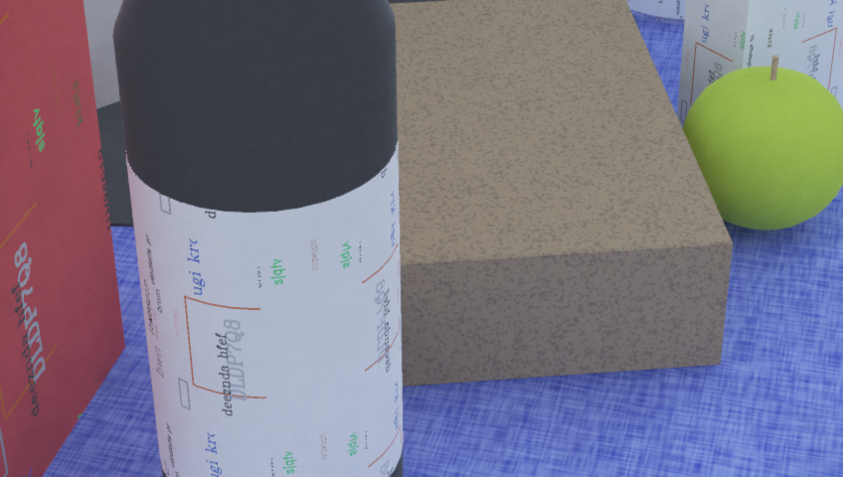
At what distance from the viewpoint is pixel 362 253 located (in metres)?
0.505

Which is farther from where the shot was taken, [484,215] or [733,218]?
[733,218]

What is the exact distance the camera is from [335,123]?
0.476m

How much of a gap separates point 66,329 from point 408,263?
0.119 m

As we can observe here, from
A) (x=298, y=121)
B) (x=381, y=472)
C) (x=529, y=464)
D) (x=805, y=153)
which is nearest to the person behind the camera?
(x=298, y=121)

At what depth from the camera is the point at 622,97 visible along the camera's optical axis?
2.375 feet

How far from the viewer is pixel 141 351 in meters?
0.681

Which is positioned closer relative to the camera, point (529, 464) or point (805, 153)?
point (529, 464)

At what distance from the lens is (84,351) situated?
2.109 ft

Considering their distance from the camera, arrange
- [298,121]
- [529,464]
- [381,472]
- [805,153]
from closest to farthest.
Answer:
[298,121], [381,472], [529,464], [805,153]

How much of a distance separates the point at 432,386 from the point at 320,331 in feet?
0.523

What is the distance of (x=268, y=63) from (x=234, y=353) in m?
0.091

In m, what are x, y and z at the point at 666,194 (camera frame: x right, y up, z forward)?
(0.089, 0.016, 0.664)

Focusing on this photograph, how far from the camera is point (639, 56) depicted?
2.471 feet

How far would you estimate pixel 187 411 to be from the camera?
530mm

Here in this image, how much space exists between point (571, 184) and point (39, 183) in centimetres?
19.6

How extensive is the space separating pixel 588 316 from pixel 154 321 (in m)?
0.185

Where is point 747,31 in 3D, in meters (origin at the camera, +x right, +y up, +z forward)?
(0.133, 0.085, 0.749)

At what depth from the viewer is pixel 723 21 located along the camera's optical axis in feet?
2.486

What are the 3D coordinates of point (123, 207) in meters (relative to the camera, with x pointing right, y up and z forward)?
(-0.124, 0.013, 0.761)

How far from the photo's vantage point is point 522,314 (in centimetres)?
64.6

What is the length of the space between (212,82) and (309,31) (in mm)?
28

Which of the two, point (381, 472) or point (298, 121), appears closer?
point (298, 121)
